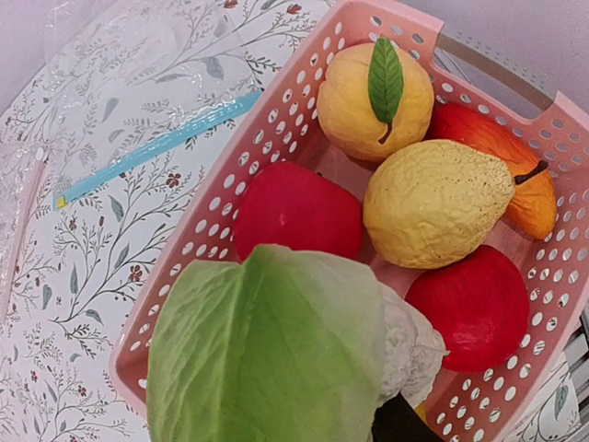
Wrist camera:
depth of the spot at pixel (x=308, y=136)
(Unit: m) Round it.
0.22 m

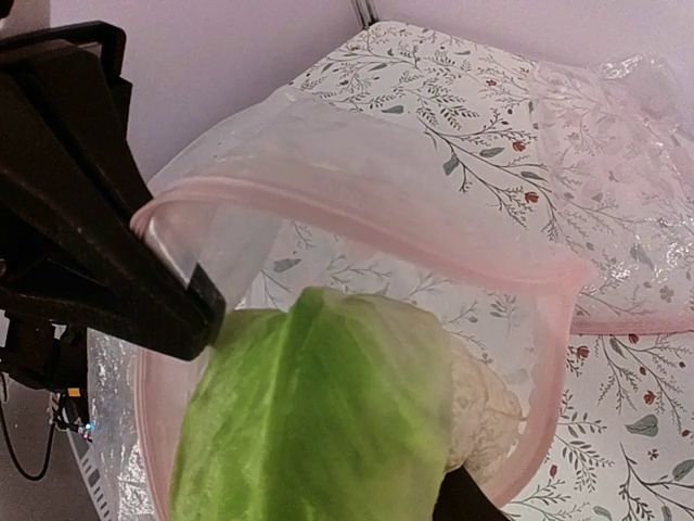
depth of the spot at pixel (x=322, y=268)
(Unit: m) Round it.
0.38 m

